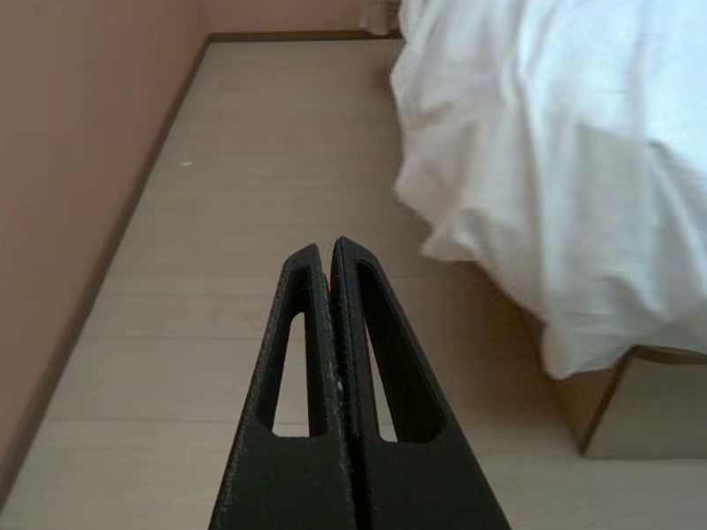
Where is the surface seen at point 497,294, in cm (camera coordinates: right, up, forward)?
(29.6, -6.3, 125.6)

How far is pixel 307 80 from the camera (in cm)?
231.7

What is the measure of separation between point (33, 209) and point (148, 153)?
741mm

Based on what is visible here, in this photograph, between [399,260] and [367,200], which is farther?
[367,200]

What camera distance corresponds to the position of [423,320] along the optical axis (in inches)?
46.20

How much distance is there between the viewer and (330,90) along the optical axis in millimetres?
2208

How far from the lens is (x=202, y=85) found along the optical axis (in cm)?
224.4

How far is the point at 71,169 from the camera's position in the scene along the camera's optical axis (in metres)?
1.079

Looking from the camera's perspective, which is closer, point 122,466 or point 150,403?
point 122,466

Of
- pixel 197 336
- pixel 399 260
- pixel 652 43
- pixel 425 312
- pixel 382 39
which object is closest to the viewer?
pixel 652 43

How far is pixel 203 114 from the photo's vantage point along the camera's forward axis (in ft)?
6.597

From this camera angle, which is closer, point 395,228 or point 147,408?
point 147,408

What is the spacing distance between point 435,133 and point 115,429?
0.696 meters

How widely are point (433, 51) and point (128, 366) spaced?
74.6 centimetres

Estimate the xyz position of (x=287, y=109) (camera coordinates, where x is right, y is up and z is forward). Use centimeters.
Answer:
(-24.1, 55.1, 205.8)

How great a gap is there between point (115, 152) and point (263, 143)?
1.896 feet

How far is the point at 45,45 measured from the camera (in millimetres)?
974

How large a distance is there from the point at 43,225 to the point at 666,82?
915mm

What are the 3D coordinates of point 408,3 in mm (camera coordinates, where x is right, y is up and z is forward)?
(91, 457, 1048)

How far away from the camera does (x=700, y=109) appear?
1.699ft

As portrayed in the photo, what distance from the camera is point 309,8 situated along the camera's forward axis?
2.708 m

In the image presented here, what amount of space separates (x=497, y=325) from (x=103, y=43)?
3.491ft

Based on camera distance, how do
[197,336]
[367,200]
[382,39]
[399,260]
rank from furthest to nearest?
[382,39], [367,200], [399,260], [197,336]
